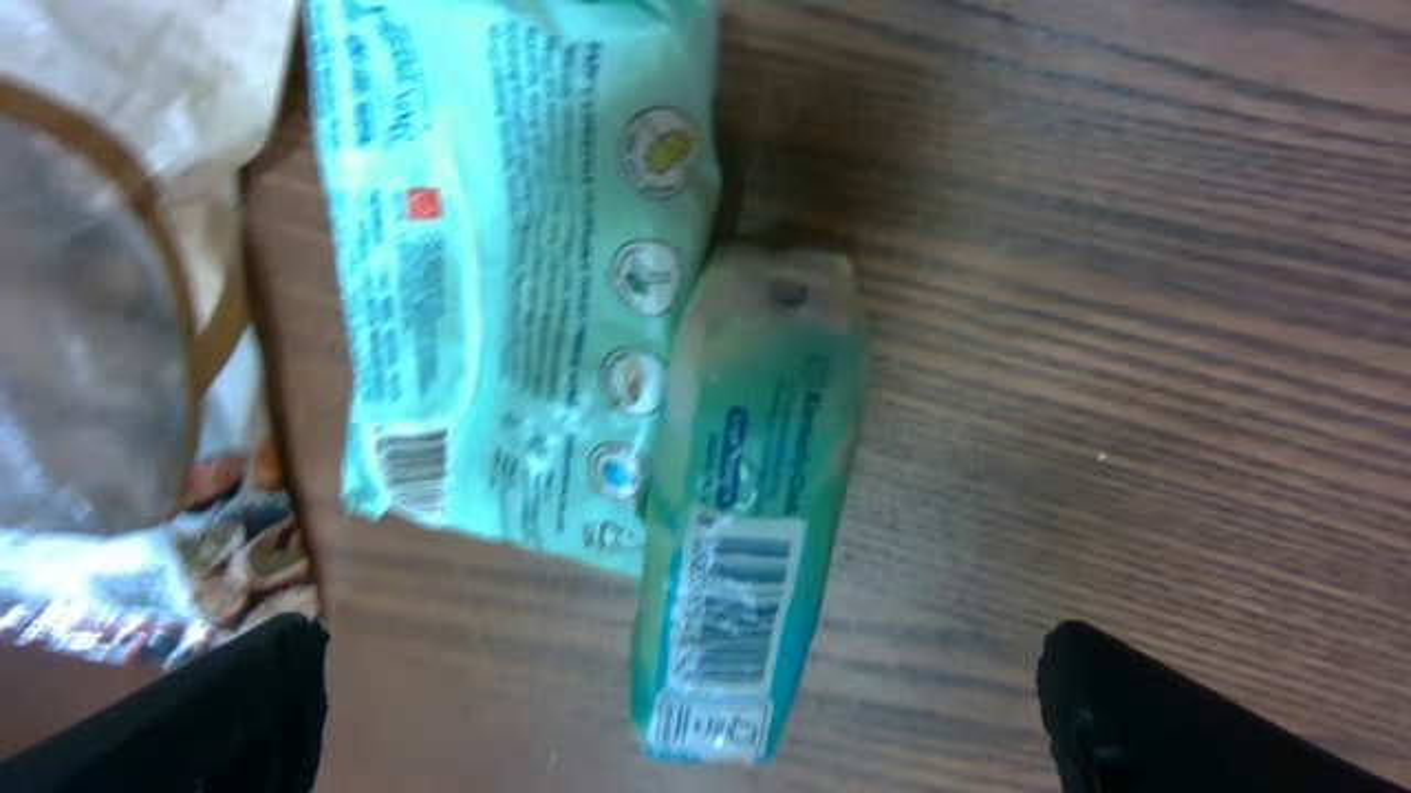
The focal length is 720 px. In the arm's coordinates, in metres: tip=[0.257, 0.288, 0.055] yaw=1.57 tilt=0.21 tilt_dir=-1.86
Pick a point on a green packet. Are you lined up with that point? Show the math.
Green packet: at (766, 388)
Spot straight below the gripper: (709, 618)
Gap right in the picture ≈ 0.007 m
Gap up in the picture ≈ 0.035 m
Picture right, in the arm's axes = (cos(yaw), sin(yaw)) = (cos(1.57), sin(1.57)) = (0.001, 1.000)
Picture up, in the arm's axes = (-sin(yaw), cos(yaw)) = (-1.000, 0.001)
Move = gap right * picture right + gap up * picture up = 0.007 * (0.001, 1.000) + 0.035 * (-1.000, 0.001) = (-0.035, 0.007) m
Goal = tip + move = (0.257, 0.288) + (-0.035, 0.007) = (0.222, 0.295) m
Length of the move = sqrt((-0.035)^2 + 0.007^2) = 0.036 m
Lined up (within 0.02 m)? 0.036 >= 0.02, so no
